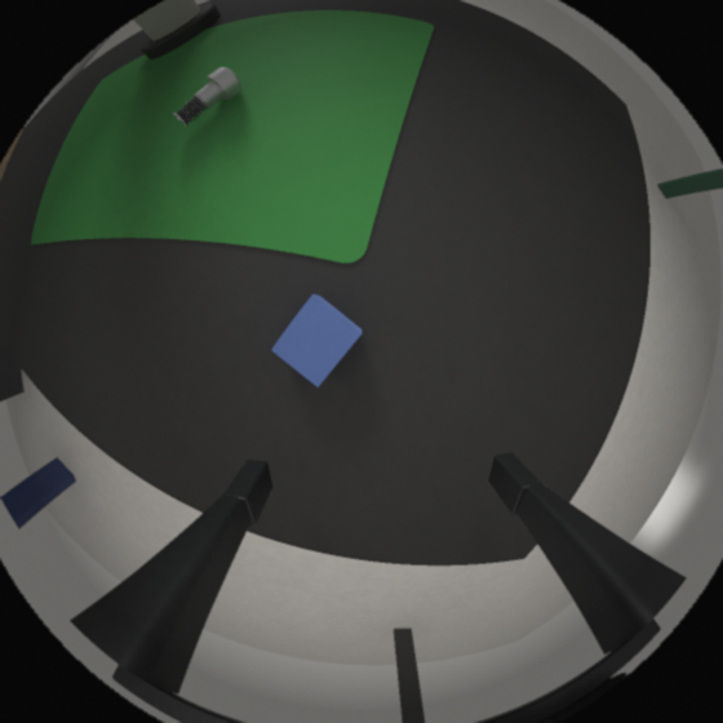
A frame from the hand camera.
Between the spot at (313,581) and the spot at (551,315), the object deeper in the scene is the spot at (313,581).
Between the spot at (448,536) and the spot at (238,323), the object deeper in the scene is the spot at (448,536).
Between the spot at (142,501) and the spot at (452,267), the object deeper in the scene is the spot at (142,501).
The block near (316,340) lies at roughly 0.100 meters from the camera.
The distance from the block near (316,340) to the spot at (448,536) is 0.166 meters.
